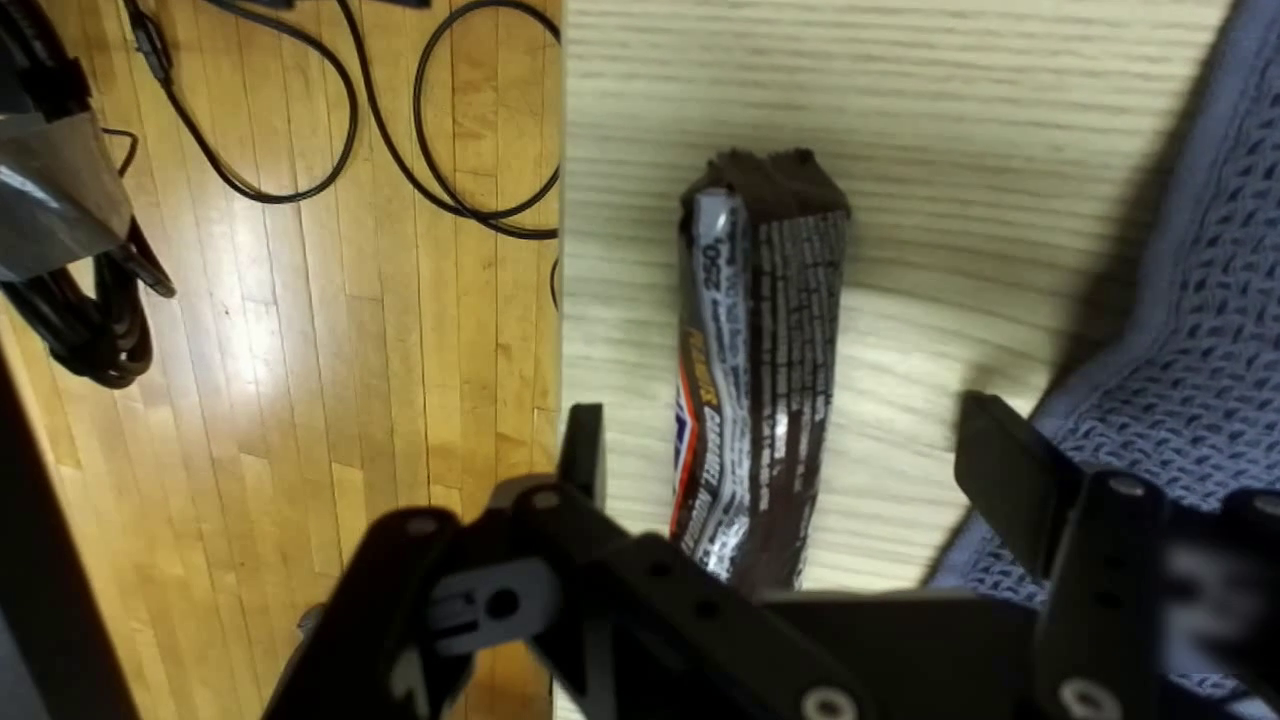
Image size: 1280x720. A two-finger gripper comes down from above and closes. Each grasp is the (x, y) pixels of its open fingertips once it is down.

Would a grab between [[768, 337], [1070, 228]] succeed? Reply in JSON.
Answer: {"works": false, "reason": "finger_hits_object"}

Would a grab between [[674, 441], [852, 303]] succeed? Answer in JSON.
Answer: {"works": false, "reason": "too_narrow"}

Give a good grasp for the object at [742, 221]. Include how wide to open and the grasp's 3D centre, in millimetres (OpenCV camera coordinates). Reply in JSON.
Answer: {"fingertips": [[640, 365], [881, 391]], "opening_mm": 54, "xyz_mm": [25, 6, 164]}

